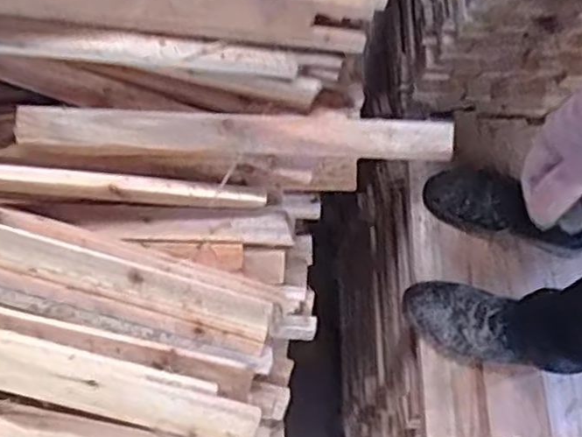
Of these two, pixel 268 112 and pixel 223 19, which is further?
pixel 268 112

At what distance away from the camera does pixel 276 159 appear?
748 millimetres

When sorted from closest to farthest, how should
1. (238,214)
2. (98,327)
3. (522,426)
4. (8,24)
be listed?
(8,24) → (98,327) → (238,214) → (522,426)

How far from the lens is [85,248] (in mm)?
754

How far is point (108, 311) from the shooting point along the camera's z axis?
2.423ft

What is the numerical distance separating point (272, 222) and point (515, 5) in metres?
0.405

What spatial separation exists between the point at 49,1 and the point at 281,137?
0.296 m

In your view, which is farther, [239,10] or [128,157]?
[128,157]

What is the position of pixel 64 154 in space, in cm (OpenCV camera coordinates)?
(-27.1, -7.6, 74.0)

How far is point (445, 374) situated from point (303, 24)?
1.822ft

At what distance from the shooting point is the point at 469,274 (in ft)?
3.415

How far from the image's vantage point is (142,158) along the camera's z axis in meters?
0.765

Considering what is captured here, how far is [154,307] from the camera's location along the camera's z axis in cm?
74.7

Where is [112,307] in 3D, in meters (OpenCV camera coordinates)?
(-0.207, 0.100, 0.739)

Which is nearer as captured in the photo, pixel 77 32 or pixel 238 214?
pixel 77 32

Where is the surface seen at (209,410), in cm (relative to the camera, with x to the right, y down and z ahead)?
(-9.0, 20.0, 71.2)

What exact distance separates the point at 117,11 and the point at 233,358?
1.347 feet

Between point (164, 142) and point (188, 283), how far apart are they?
16.6 centimetres

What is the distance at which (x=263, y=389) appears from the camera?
33.08 inches

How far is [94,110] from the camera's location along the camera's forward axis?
0.712 metres

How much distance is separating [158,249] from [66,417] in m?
0.210

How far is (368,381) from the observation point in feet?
4.380

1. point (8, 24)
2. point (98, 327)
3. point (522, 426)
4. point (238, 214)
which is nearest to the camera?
point (8, 24)
